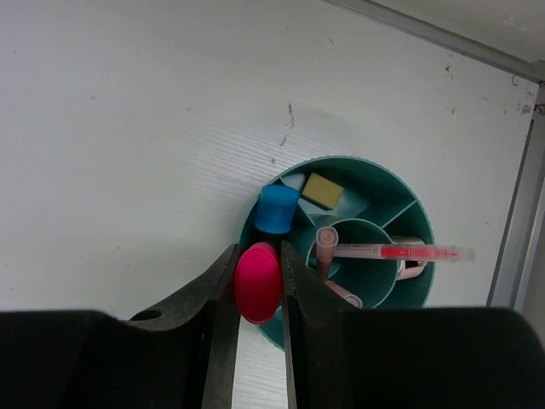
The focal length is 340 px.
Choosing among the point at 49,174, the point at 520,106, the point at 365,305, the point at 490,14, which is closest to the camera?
the point at 365,305

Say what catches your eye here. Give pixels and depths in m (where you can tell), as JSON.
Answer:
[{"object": "pink eraser", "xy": [412, 260]}, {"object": "metal rail", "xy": [515, 230], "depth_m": 0.382}, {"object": "round teal organiser", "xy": [375, 184], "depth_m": 0.274}, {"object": "tan block", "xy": [323, 191], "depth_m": 0.288}, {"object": "marker", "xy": [259, 283], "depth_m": 0.123}]

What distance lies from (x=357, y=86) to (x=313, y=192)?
0.132m

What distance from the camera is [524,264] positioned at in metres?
0.386

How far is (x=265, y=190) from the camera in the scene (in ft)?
0.743

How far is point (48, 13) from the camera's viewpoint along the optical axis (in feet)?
0.981

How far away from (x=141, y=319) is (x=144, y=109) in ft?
0.924

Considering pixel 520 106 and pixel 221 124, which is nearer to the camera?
pixel 221 124

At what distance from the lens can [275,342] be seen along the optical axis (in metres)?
0.229

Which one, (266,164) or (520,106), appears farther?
(520,106)

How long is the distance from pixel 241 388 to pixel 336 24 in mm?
372

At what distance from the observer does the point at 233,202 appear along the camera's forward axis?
1.053 ft

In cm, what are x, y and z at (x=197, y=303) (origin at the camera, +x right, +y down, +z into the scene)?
(-1.9, 2.4, 8.2)

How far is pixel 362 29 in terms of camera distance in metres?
0.342

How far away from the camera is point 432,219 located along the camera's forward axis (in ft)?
1.153

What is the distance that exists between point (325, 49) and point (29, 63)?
0.900ft

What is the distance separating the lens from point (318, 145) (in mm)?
334

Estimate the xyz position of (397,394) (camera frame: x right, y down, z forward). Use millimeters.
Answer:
(11, 16, 29)
